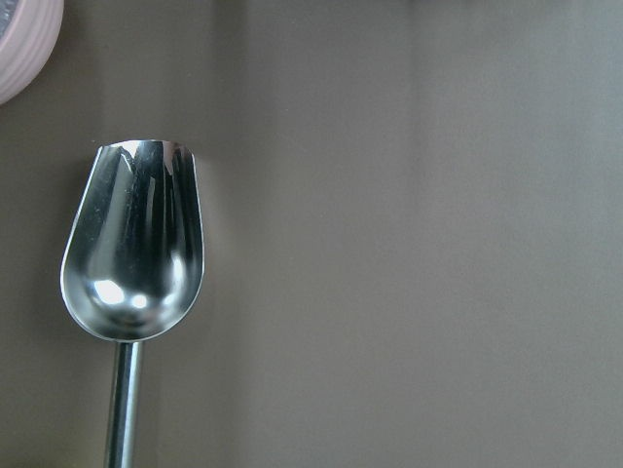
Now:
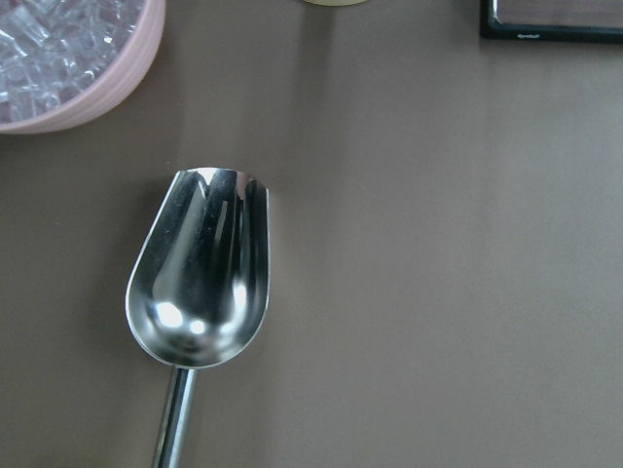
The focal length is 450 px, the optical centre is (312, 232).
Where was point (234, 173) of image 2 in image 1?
[160, 143]
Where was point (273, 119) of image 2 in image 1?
[194, 83]
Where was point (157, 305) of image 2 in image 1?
[95, 284]
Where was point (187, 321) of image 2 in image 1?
[128, 297]
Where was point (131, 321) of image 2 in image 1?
[68, 301]
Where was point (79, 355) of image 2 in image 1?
[31, 343]
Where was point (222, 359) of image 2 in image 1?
[165, 328]
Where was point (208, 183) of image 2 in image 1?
[133, 157]
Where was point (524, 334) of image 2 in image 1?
[468, 272]
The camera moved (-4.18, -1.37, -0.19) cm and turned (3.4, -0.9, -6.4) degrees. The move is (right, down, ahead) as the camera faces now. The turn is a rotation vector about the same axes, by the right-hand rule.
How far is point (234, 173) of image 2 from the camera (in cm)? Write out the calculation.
In image 1: (160, 143)
Lens distortion: small
With the camera's turn undone = (160, 143) rotated by (-3.4, 0.9, 6.4) degrees = (179, 155)
Shift in x = 179 − 234 = -55 px
Pixels from centre = 179 − 312 = -133 px
Depth = (focal length × move right − pixels from centre × move ahead) ÷ shift = (450 × (-4.18) − (-133) × (-0.19)) ÷ (-55) = (-1881 − 25.27) ÷ (-55) = -1906.27 ÷ (-55) = 34.7 cm
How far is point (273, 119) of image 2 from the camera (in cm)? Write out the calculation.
In image 1: (194, 83)
Lens distortion: small
With the camera's turn undone = (194, 83) rotated by (-3.4, 0.9, 6.4) degrees = (219, 101)
Shift in x = 219 − 273 = -54 px
Pixels from centre = 219 − 312 = -93 px
Depth = (focal length × move right − pixels from centre × move ahead) ÷ shift = (450 × (-4.18) − (-93) × (-0.19)) ÷ (-54) = (-1881 − 17.67) ÷ (-54) = -1898.67 ÷ (-54) = 35.2 cm
